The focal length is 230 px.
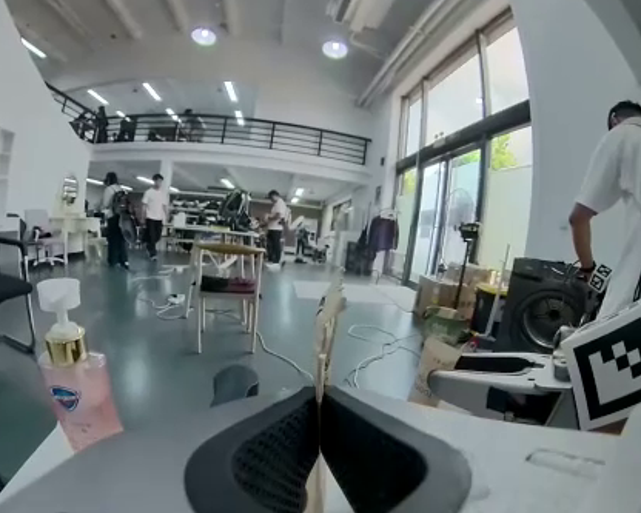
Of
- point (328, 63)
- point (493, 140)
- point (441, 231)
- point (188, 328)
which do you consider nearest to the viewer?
point (188, 328)

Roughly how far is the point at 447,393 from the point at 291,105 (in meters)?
6.517

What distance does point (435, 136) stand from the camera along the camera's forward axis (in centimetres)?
371.1

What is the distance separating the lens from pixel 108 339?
1174mm

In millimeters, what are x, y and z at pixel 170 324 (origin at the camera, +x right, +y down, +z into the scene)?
(-1164, 516, 1577)

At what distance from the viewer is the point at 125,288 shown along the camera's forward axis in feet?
7.013

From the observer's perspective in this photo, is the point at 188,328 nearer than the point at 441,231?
Yes

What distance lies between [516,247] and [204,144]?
6217 millimetres

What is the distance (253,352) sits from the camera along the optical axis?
139.8 cm

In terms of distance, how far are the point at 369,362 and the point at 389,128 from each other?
5.060 metres

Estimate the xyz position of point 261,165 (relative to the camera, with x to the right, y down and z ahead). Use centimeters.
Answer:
(-139.8, -216.5, 526.4)

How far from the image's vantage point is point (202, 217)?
16.395ft

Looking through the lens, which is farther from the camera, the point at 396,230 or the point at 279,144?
the point at 279,144

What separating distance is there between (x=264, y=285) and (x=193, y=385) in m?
2.186

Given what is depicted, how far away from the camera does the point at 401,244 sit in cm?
461.5

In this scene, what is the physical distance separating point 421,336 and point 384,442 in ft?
7.371

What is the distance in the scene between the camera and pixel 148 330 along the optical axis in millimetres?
1416

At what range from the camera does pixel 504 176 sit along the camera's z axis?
7.738ft

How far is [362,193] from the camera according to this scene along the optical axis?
5.885 m

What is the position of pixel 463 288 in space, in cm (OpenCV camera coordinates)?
(146.3, 32.2, 216.2)

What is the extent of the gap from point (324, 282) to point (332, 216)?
3.117m

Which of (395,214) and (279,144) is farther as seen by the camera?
(279,144)

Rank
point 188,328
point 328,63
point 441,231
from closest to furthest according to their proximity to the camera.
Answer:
point 188,328
point 441,231
point 328,63
